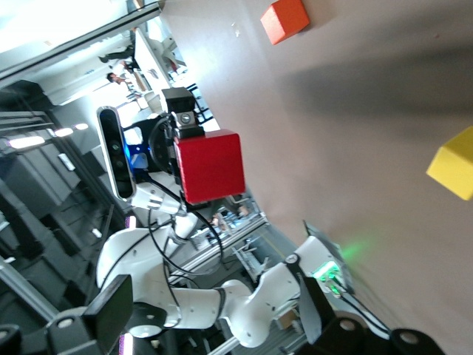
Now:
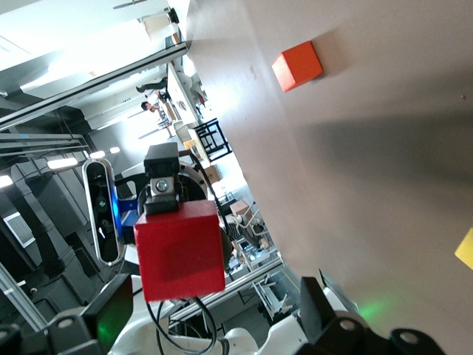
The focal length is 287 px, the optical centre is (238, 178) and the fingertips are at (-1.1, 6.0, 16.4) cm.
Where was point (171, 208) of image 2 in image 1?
[199, 133]
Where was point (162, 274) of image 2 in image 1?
[201, 180]
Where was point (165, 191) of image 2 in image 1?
[189, 122]
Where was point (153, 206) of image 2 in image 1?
[185, 131]
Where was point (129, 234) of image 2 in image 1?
[140, 174]
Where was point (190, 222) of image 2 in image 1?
[219, 140]
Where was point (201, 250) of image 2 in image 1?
[228, 161]
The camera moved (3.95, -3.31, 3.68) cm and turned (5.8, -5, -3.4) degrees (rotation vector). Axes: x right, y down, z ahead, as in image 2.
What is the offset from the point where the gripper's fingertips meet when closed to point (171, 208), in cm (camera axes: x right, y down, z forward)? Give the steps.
In image 1: (199, 133)
Lens distortion: small
With the camera's turn undone = (199, 133) rotated by (-5.8, 5, 3.4) degrees = (226, 161)
Shift in x = 226 − 171 = 55 px
Pixels from centre = 226 − 238 = -12 px
Depth = (focal length × move right − pixels from centre × move ahead) ÷ shift = (287 × 3.95 − (-12) × 3.68) ÷ 55 = (1133.65 − (-44.16)) ÷ 55 = 1177.81 ÷ 55 = 21.4 cm
Right of the camera = (x − centre x) × depth ÷ focal length = (171 − 238) × 21.4 ÷ 287 = -5.0 cm
Down from the camera = (y − centre y) × depth ÷ focal length = (208 − 178) × 21.4 ÷ 287 = 2.2 cm
Offset = (right, down, depth) − fingertips = (-5.0, 2.2, 21.4) − (-1.1, 6.0, 16.4) = (-3.9, -3.8, 5.0) cm
Is that point where the fingertips would close? no
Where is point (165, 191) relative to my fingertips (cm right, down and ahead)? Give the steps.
In image 1: (189, 122)
Lens distortion: small
With the camera's turn undone = (189, 122) rotated by (-5.8, 5, 3.4) degrees = (217, 150)
Shift in x = 217 − 165 = 52 px
Pixels from centre = 217 − 238 = -21 px
Depth = (focal length × move right − pixels from centre × move ahead) ÷ shift = (287 × 3.95 − (-21) × 3.68) ÷ 52 = (1133.65 − (-77.28)) ÷ 52 = 1210.93 ÷ 52 = 23.3 cm
Right of the camera = (x − centre x) × depth ÷ focal length = (165 − 238) × 23.3 ÷ 287 = -5.9 cm
Down from the camera = (y − centre y) × depth ÷ focal length = (191 − 178) × 23.3 ÷ 287 = 1.1 cm
Offset = (right, down, depth) − fingertips = (-5.9, 1.1, 23.3) − (-1.1, 6.0, 16.4) = (-4.8, -4.9, 6.9) cm
Is that point where the fingertips would close? no
